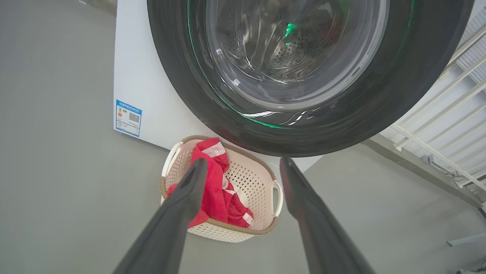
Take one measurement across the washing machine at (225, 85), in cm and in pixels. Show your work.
Actual size ≈ 65.9 cm
Opposite edges: (114, 85), (431, 85)
Size in pixels = 431 - 114 = 317 px
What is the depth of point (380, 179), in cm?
126.2
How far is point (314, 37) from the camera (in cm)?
36.7
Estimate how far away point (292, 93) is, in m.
0.444
